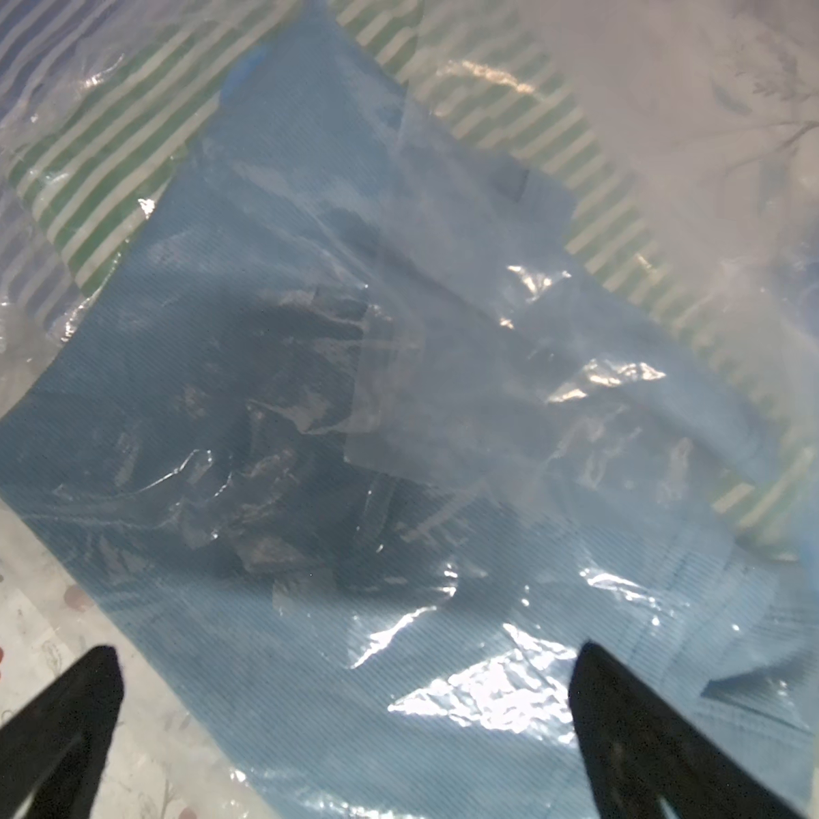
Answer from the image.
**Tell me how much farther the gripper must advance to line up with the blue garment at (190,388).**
Only counting the approach direction, the blue garment at (190,388) is forward of the fingertip plane by 0.107 meters.

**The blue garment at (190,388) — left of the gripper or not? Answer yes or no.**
yes

